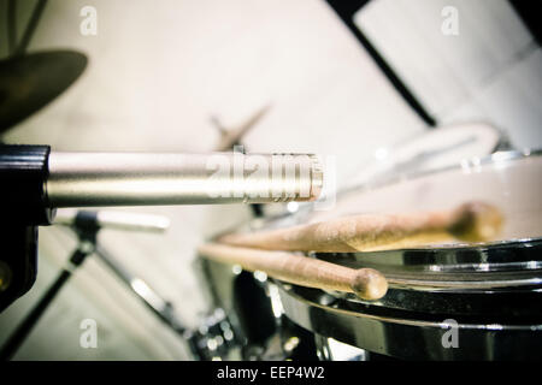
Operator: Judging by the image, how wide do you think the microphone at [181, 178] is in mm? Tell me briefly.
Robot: I'd say 19 mm.
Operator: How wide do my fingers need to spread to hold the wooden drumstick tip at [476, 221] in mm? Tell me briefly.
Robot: My estimate is 12 mm.
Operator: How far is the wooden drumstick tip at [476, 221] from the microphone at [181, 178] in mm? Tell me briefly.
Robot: Around 102 mm.
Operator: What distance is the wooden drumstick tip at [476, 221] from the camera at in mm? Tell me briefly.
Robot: The depth is 104 mm.
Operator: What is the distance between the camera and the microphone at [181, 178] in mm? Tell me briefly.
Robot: That's 135 mm.
